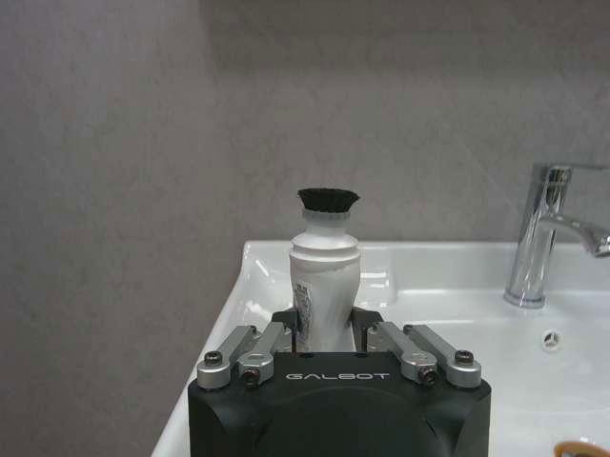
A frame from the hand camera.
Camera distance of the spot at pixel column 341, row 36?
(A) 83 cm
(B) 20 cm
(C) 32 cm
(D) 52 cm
D
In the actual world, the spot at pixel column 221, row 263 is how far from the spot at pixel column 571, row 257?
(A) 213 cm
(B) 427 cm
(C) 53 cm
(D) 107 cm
C
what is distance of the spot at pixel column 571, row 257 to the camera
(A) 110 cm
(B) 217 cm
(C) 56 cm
C
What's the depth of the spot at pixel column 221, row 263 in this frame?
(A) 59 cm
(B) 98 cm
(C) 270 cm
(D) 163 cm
A
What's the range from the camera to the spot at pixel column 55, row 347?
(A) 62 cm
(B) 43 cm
A
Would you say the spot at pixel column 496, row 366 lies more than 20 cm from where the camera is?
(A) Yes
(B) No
A
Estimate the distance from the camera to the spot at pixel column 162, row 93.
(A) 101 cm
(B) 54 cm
B
